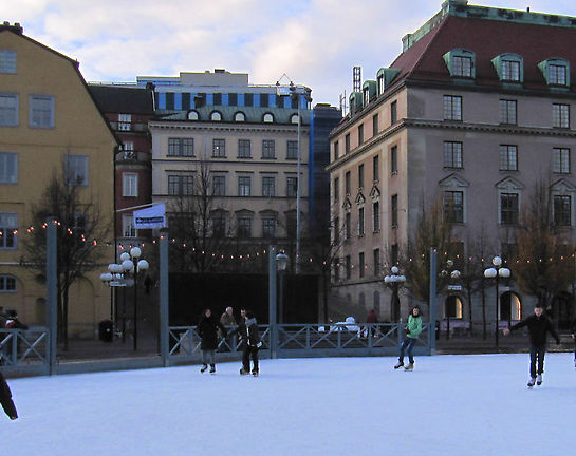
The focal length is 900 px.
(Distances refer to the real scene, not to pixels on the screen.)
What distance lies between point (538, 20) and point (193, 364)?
48.8 meters

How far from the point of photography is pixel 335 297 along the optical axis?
61.8m

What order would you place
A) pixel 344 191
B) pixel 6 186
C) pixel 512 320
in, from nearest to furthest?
pixel 6 186
pixel 512 320
pixel 344 191

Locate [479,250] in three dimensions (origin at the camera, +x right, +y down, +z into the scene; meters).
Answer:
(11.28, 1.34, 53.60)

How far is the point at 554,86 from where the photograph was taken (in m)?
61.1

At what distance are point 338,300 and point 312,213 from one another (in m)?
16.4

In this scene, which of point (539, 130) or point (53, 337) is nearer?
point (53, 337)

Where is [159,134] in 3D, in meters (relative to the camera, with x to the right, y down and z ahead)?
(-10.90, -7.90, 76.03)

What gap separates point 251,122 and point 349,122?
39.3ft

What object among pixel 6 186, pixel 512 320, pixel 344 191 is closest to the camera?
pixel 6 186

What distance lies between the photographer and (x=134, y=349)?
2810 cm

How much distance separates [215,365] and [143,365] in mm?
1976

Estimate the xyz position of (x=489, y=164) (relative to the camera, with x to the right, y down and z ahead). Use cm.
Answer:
(1310, -415, 5901)

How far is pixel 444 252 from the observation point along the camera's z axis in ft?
152

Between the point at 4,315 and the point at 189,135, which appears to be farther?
the point at 189,135

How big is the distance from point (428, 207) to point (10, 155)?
85.8ft

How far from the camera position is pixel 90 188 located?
42.2 meters

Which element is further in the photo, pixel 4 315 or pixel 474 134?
pixel 474 134

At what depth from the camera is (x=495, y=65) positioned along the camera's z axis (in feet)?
199

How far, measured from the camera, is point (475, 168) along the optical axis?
192 ft

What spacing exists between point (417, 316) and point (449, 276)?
18835 mm

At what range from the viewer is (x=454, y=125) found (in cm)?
5801

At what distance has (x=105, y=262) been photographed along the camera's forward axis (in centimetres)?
4167
